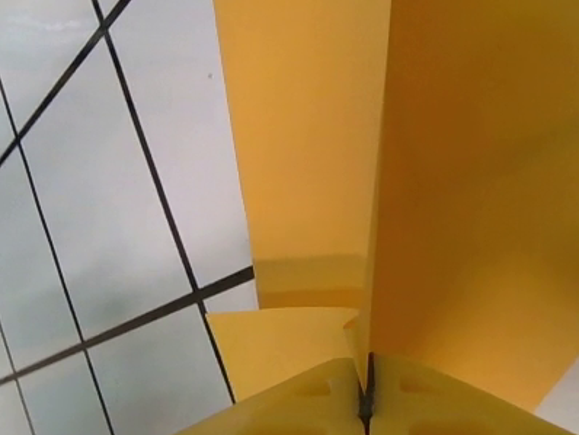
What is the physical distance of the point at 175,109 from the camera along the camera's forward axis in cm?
18.5

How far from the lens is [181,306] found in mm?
206

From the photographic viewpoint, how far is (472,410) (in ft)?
0.23

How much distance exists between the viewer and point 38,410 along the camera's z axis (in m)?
0.33

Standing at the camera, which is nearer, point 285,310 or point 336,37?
point 336,37

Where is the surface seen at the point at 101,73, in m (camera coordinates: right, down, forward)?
(-0.068, -0.053, 0.214)

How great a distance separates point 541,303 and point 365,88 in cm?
5.8

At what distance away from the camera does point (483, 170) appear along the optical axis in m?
0.11

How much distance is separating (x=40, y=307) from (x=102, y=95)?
5.19 inches

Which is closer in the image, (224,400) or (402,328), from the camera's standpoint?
(402,328)

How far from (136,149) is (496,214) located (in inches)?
5.45

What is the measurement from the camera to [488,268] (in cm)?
11.0

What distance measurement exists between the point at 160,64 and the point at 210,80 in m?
0.03

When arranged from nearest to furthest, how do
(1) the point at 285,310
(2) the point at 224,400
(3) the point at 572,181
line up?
(3) the point at 572,181, (1) the point at 285,310, (2) the point at 224,400

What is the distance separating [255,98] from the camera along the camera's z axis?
6.15 inches

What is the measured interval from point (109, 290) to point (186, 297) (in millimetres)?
55

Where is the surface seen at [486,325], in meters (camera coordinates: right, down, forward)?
(0.040, 0.022, 0.113)

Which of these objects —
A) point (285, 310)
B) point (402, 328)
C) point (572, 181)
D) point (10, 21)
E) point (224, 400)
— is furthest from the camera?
point (10, 21)

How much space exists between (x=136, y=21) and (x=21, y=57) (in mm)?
96

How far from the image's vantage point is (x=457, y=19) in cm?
10.6

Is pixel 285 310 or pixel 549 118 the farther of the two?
pixel 285 310

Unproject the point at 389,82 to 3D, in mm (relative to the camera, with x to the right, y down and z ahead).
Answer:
(21, -29, 120)

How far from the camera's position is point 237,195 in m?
0.17
